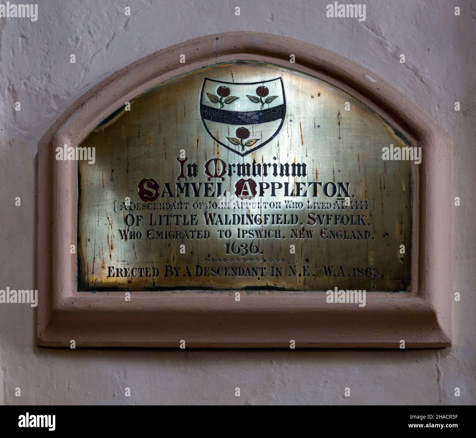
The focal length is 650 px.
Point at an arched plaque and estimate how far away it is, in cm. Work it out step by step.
Pixel: (244, 204)
Edge pixels: (41, 198), (447, 212)
Span in pixels = sqrt((447 - 41)**2 + (212 - 198)**2) = 406 px
True span ~ 73.1 cm
Depth = focal length * true span / span in pixels = 650 * 73.1 / 406 = 117.0 cm
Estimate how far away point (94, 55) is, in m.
1.225
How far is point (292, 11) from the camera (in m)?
1.226
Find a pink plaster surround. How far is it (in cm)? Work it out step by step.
Pixel: (266, 306)
Edge pixels: (40, 232), (449, 229)
Span in pixels = sqrt((449 - 40)**2 + (232 - 229)**2) = 409 px
True span ~ 72.5 cm
Depth = focal length * true span / span in pixels = 650 * 72.5 / 409 = 115.2 cm
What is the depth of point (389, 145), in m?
1.181
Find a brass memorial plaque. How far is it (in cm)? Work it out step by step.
Pixel: (244, 188)
Edge pixels: (80, 188), (411, 188)
Span in pixels = 411 - 80 = 331 px
True span ~ 59.8 cm
Depth = focal length * true span / span in pixels = 650 * 59.8 / 331 = 117.4 cm
